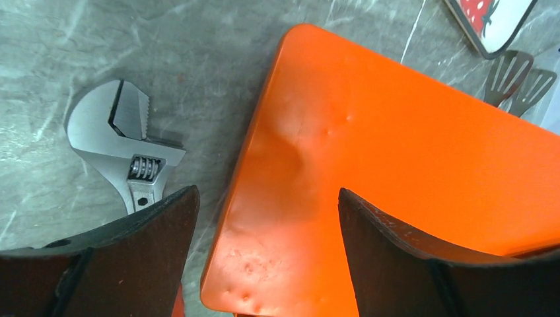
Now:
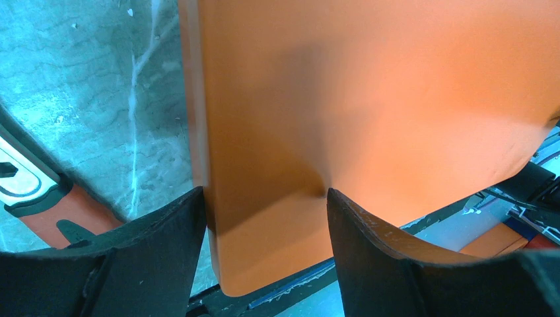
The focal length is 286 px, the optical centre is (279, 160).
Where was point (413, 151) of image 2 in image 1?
hidden
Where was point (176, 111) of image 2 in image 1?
hidden
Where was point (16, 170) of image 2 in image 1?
hidden
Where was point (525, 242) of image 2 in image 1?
out of view
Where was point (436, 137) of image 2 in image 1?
hidden
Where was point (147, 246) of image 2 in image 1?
on the gripper
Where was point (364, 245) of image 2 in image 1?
on the gripper
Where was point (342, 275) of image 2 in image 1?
on the gripper
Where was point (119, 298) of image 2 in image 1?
on the gripper
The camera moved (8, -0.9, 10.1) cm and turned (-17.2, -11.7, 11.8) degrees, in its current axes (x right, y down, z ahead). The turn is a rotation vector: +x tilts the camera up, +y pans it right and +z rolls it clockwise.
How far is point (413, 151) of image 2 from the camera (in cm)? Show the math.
In image 1: hidden, so can't triangulate
Depth ≈ 17.2 cm
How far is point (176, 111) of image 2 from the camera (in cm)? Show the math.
In image 1: hidden, so can't triangulate
Depth ≈ 16.4 cm
